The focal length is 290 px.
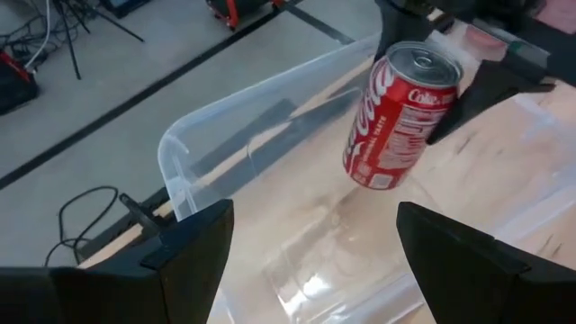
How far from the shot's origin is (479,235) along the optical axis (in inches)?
3.03

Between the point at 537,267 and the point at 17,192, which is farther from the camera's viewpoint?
the point at 17,192

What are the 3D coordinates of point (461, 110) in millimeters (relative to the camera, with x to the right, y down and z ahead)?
(114, -36, 193)

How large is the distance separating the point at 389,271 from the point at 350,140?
0.145 m

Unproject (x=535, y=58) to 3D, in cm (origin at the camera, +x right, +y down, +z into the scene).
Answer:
(13.2, -5.7, 15.6)

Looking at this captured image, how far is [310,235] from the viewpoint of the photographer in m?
0.321

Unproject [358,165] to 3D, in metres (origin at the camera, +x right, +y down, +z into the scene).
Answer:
(0.059, 0.000, 0.251)

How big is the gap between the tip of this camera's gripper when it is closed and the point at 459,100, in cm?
14.3

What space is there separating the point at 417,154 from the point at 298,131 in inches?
7.29

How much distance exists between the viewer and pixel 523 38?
167 millimetres

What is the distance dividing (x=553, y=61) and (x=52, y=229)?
5.410 ft

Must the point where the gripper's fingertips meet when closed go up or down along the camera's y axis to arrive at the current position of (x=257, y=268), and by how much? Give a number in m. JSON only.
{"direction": "down", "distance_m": 0.091}

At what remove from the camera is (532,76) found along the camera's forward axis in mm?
157

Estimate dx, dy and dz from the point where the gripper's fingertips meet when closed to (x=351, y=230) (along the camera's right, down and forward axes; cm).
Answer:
(5.7, 5.4, 21.0)

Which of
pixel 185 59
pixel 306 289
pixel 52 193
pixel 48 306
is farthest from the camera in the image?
pixel 185 59

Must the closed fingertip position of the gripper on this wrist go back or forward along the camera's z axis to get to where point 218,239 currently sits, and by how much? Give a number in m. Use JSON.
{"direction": "back", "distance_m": 0.021}

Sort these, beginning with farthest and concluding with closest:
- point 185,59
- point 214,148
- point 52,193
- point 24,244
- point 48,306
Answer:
point 185,59
point 52,193
point 24,244
point 214,148
point 48,306

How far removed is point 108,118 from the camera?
1580 mm

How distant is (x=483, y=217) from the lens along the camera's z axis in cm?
31.5

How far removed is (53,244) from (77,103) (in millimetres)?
854

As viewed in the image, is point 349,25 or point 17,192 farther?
point 349,25

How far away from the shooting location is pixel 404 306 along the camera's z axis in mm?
278

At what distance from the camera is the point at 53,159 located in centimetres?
146.6

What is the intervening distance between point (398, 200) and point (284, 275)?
0.152 meters

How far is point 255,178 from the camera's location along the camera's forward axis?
36.2cm

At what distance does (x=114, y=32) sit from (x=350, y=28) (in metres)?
1.602

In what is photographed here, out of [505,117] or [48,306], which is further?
[505,117]
